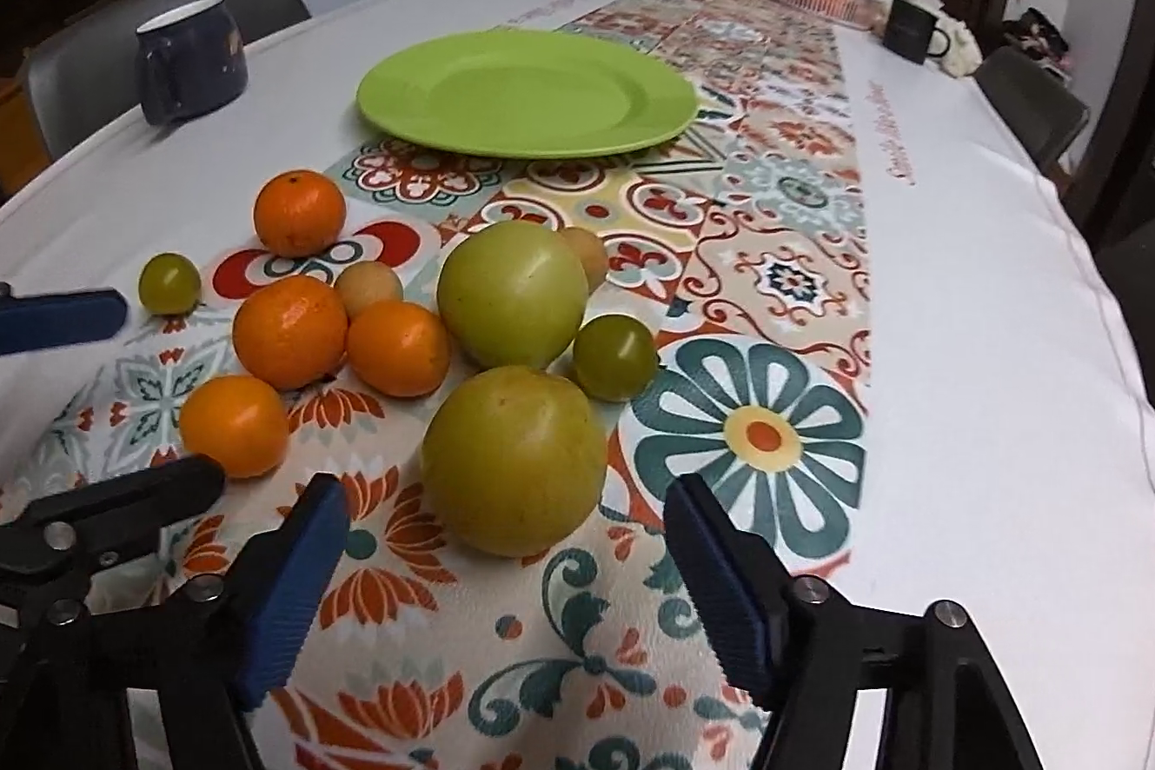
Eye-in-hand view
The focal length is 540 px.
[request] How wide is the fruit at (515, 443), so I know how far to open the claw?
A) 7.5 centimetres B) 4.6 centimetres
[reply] B) 4.6 centimetres
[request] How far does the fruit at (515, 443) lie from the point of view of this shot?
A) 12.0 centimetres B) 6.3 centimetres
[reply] A) 12.0 centimetres
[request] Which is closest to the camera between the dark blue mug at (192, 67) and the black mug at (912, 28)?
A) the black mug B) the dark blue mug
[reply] B) the dark blue mug
